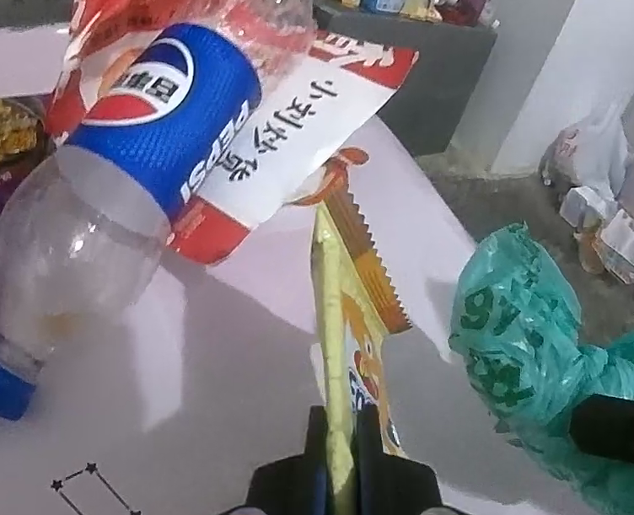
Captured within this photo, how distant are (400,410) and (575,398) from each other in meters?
0.099

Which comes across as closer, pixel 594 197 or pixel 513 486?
pixel 513 486

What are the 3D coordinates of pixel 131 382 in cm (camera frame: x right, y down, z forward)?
(-7.9, 5.1, 20.5)

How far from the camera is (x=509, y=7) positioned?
129.6 cm

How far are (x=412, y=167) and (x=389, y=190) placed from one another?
61 millimetres

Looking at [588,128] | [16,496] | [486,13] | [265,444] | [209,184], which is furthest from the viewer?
[588,128]

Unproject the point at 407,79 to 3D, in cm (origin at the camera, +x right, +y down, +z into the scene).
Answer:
(21.5, -43.4, 119.5)

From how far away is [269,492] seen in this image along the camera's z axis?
0.083 metres

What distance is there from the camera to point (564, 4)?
1.148 metres

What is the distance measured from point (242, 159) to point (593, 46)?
1443mm

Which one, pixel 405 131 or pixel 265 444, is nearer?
pixel 265 444

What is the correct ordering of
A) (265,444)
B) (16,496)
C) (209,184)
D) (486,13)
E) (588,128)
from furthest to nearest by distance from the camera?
(588,128), (486,13), (209,184), (265,444), (16,496)

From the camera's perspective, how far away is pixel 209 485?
182 mm

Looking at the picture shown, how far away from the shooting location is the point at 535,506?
20.5 cm

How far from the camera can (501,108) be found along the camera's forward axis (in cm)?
140.6

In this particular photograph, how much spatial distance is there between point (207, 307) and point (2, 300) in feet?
0.338

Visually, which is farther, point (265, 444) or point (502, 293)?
point (265, 444)

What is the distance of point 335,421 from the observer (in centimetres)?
10.2

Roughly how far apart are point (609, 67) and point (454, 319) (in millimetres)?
1601

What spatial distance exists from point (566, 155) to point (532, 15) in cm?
45.8

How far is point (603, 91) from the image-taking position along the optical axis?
1436mm

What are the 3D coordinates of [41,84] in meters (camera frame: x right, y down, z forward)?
(-0.220, -0.141, 0.357)

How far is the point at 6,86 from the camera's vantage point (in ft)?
1.136
